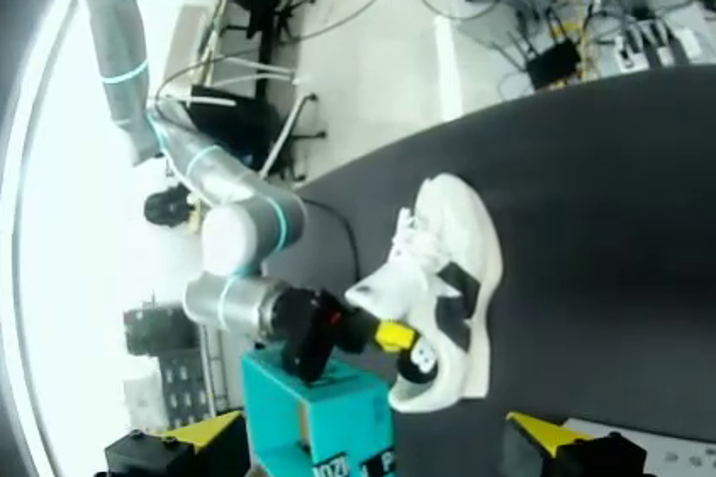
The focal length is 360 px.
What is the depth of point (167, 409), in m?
2.45
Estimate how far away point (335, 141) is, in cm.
216.7
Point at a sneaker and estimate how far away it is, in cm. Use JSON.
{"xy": [435, 284], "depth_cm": 40.1}
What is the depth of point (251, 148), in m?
2.20
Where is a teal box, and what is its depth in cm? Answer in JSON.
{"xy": [321, 435], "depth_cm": 51.3}
